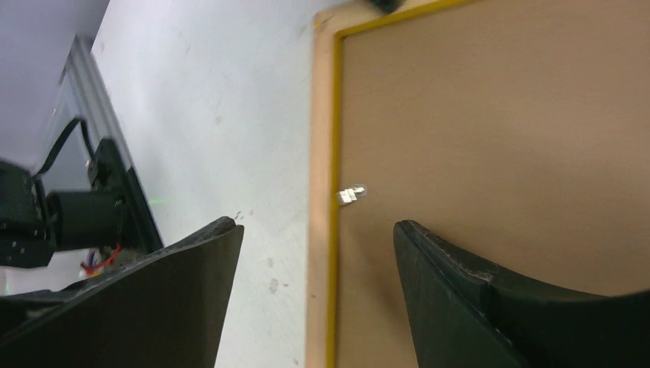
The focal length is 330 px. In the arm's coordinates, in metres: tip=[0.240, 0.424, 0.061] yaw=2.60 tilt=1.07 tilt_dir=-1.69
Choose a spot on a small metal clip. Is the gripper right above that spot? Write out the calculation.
Small metal clip: at (355, 192)
Spot straight below the gripper: (364, 220)
Offset right in the picture ≈ -0.005 m
Offset up in the picture ≈ 0.017 m
Picture right, in the arm's axes = (cos(yaw), sin(yaw)) = (cos(2.60), sin(2.60)) = (-0.857, 0.516)
Picture up, in the arm's axes = (-sin(yaw), cos(yaw)) = (-0.516, -0.857)
Move = offset right × picture right + offset up × picture up = -0.005 × (-0.857, 0.516) + 0.017 × (-0.516, -0.857) = (-0.004, -0.017) m
New position = tip + move = (0.240, 0.424) + (-0.004, -0.017) = (0.236, 0.407) m
Length of the move = √((-0.004)² + (-0.017)²) = 0.017 m
Lined up (within 0.02 m)? 0.017 < 0.02, so yes
